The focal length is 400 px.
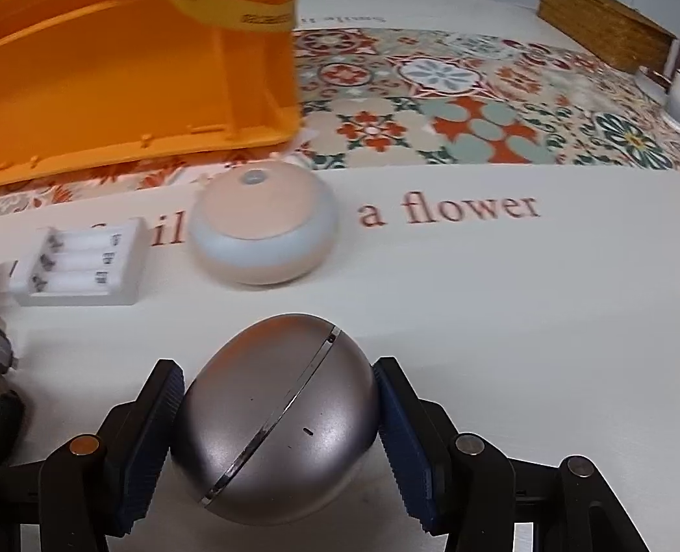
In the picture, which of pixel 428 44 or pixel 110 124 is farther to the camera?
pixel 428 44

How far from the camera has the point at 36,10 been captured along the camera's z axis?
0.135m

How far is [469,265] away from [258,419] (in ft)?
0.465

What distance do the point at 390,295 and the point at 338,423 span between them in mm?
97

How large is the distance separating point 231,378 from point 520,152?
0.260 metres

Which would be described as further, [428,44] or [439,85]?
[428,44]

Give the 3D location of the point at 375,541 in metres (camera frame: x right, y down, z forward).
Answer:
(0.016, 0.093, 0.119)

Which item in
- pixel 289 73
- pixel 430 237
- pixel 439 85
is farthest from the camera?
pixel 439 85

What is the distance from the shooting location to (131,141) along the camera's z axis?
22.9 cm

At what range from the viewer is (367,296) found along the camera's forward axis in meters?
0.183

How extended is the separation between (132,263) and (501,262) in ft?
0.612

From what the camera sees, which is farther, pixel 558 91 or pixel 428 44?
pixel 428 44

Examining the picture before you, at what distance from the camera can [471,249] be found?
0.204 meters

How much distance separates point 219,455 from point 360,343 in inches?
3.62

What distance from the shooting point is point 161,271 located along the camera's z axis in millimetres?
186

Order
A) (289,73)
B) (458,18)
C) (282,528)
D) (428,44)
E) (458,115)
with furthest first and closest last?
(458,18), (428,44), (458,115), (289,73), (282,528)

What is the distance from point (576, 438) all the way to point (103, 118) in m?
0.314

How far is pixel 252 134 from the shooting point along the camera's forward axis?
0.232 metres

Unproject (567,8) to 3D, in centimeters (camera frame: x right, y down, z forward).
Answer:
(41.8, -44.5, 49.4)

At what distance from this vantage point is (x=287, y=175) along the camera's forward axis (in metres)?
0.183

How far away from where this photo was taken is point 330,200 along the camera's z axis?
0.186 meters

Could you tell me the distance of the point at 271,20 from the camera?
184mm

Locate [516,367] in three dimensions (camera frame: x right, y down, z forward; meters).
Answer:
(0.079, 0.040, 0.163)
